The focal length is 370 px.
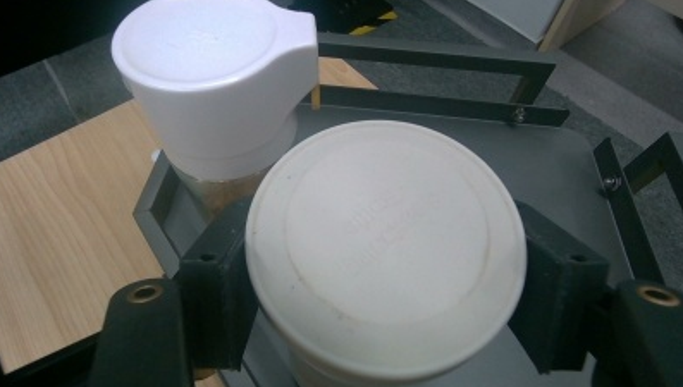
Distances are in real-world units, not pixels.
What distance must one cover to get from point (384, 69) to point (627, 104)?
2.950ft

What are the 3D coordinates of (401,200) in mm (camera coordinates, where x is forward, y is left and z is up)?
(81, -13, -1)

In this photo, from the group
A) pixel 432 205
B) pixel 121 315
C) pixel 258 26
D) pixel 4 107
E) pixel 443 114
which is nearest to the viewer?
pixel 121 315

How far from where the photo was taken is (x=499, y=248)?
77 millimetres

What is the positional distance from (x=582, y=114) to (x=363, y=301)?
156.5 centimetres

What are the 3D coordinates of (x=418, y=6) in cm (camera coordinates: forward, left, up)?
(165.7, -34.3, 83.1)

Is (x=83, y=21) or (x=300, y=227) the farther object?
(x=83, y=21)

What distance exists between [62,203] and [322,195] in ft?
1.429

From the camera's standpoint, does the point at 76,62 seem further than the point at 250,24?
Yes

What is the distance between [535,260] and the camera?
0.253 feet

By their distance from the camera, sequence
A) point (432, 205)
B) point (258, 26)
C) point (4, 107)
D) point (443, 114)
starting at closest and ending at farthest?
point (432, 205), point (258, 26), point (443, 114), point (4, 107)

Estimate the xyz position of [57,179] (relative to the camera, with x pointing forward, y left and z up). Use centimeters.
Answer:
(41.4, 31.8, 1.6)

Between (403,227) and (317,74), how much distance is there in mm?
81

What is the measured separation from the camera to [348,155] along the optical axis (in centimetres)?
8.8

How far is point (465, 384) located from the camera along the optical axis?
197 mm

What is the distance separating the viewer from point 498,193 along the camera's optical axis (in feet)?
0.277

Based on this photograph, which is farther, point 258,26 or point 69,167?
point 69,167

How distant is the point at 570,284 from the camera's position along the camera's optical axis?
6.9 cm

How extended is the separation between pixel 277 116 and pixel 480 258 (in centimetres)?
8.9

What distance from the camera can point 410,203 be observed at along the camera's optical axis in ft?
0.266

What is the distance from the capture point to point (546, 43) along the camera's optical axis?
143.9 centimetres

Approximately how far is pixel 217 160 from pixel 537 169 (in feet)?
0.755

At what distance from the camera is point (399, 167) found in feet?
0.283
